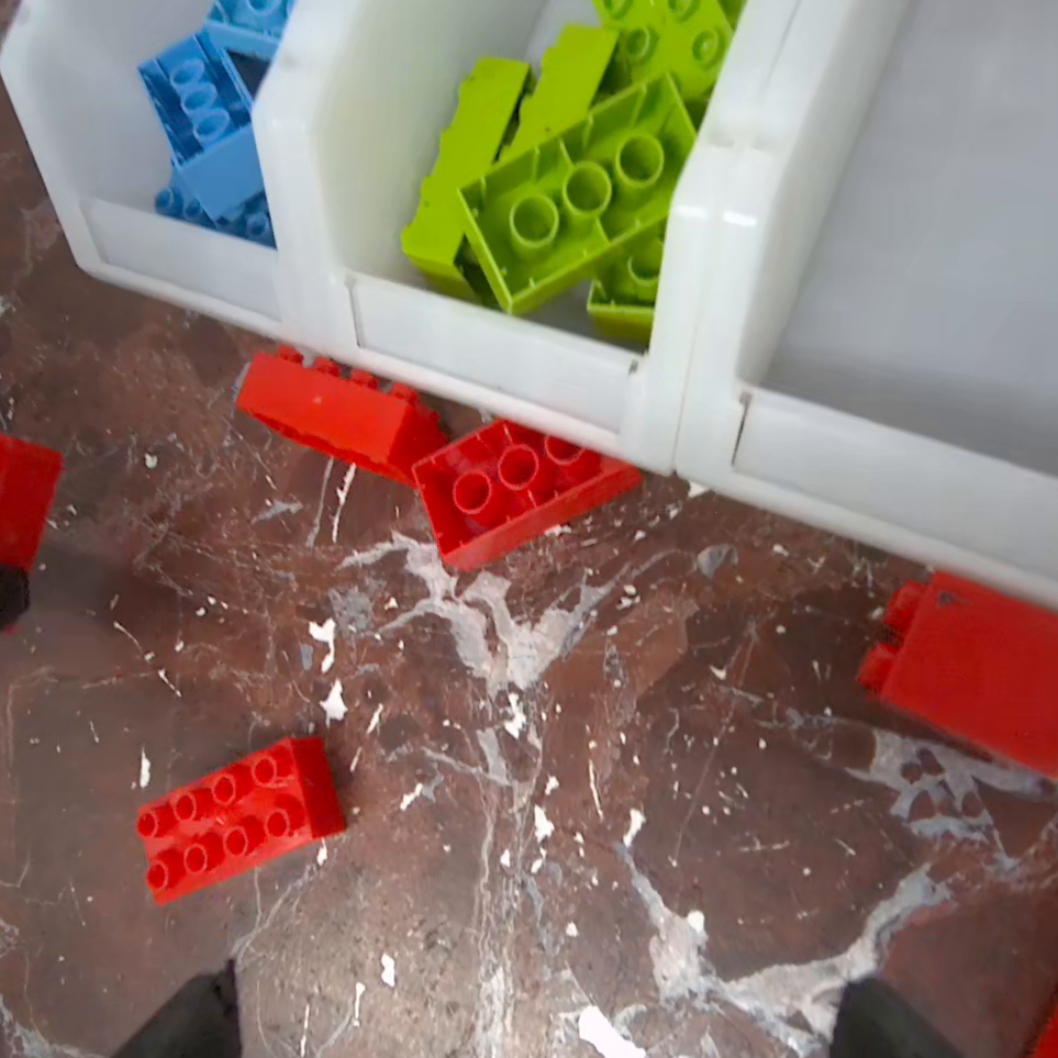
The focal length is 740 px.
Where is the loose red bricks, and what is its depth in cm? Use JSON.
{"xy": [241, 820], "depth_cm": 24.0}
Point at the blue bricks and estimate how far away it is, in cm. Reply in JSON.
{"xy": [212, 115], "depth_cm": 24.7}
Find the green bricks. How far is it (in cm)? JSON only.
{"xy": [570, 186], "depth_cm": 20.1}
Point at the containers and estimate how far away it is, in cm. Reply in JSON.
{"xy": [491, 344], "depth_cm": 21.0}
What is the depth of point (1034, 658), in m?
0.167
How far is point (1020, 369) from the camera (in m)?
0.202
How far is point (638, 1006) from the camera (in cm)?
21.1
